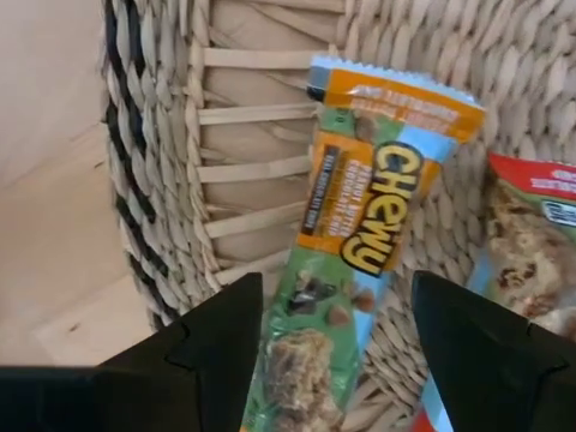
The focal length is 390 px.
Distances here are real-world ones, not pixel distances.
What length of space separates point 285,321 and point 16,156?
0.102m

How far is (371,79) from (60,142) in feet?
0.320

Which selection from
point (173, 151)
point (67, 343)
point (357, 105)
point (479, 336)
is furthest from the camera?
point (67, 343)

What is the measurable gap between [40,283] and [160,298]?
0.047 m

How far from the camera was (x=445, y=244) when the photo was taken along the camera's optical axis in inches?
4.84

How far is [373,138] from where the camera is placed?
99 millimetres

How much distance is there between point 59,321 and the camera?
5.63 inches

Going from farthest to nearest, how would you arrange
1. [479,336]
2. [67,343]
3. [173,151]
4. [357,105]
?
1. [67,343]
2. [173,151]
3. [357,105]
4. [479,336]

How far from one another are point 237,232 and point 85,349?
7.8 cm

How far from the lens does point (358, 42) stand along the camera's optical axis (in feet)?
0.355

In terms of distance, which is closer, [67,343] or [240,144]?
[240,144]

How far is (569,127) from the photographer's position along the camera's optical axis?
0.111 m

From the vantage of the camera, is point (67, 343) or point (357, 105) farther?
point (67, 343)

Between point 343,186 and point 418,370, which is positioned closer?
point 343,186

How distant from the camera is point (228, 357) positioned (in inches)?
2.97

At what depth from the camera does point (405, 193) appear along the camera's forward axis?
101 mm

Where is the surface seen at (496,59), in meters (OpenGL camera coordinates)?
(0.058, 0.044, -0.107)

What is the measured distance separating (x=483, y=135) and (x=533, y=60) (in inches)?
0.91

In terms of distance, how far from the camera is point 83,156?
0.124 m

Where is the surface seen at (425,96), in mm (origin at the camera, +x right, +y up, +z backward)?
(34, 30, -96)

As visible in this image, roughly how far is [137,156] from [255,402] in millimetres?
82

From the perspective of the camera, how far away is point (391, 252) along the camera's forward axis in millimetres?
106

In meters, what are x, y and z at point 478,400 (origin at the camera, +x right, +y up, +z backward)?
(0.035, -0.034, -0.071)
